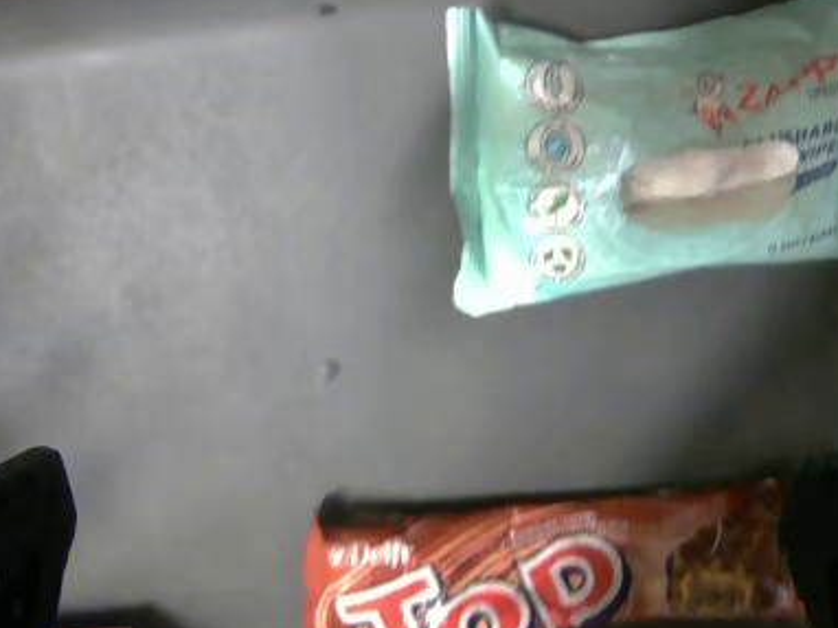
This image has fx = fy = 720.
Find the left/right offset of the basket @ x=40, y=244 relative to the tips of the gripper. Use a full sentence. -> The lateral shift required before the jaws line up with the basket @ x=40, y=244 is 10.8 cm left.
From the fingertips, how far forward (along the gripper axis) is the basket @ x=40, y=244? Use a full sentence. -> Projected onto the approach axis, the distance from the fingertips to the basket @ x=40, y=244 comes to 11.1 cm.
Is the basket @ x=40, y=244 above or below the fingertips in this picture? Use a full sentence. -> In the picture, the basket @ x=40, y=244 is above the fingertips.
